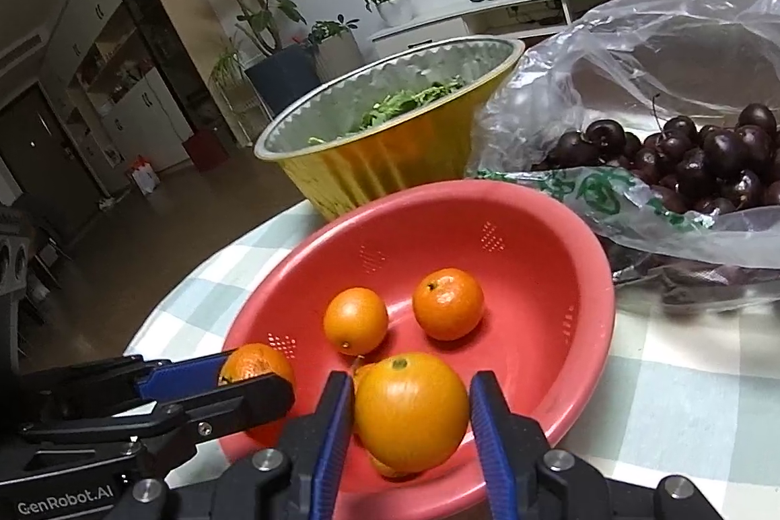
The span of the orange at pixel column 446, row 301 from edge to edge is 3.8 cm.
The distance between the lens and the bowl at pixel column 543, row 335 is 19.9 cm.
